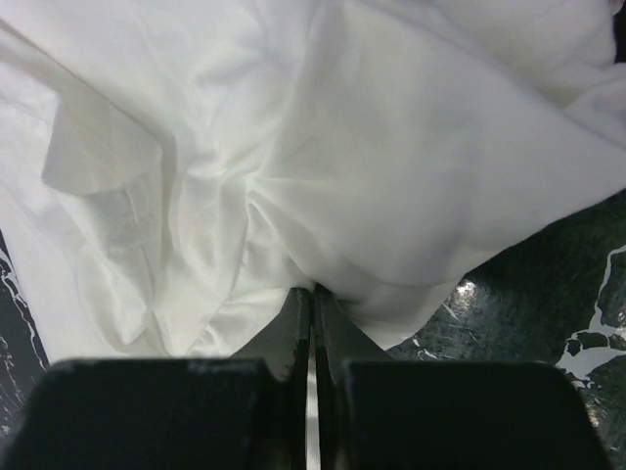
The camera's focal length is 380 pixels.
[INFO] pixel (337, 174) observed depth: 118 mm
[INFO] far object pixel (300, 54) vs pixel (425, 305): pixel (425, 305)
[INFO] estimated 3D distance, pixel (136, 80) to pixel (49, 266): 124 mm
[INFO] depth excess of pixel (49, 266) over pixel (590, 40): 110 mm
